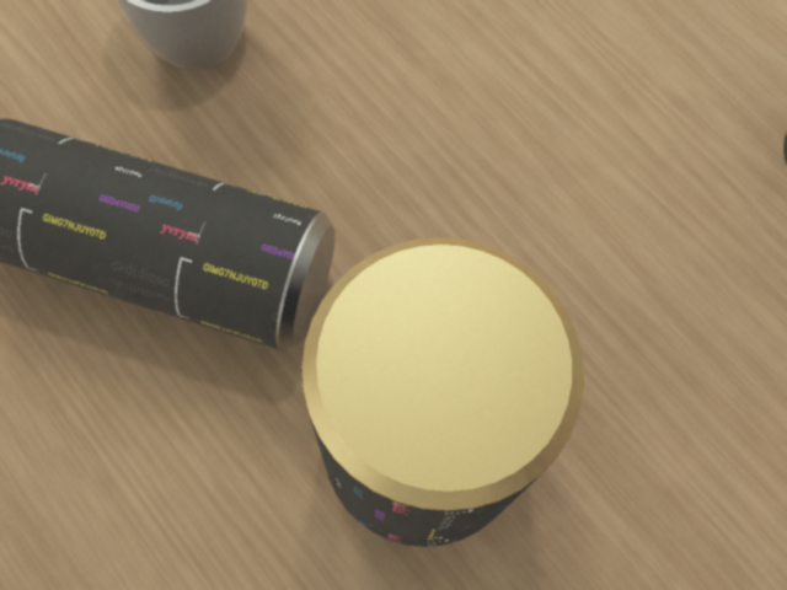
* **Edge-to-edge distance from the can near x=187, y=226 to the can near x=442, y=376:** 2.0 cm
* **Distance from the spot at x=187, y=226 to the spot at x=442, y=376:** 12.1 cm
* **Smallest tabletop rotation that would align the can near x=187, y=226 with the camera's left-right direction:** 18 degrees
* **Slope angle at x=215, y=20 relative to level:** 87 degrees
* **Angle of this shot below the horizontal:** 69 degrees
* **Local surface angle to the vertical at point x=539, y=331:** 90 degrees
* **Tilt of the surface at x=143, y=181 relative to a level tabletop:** 22 degrees
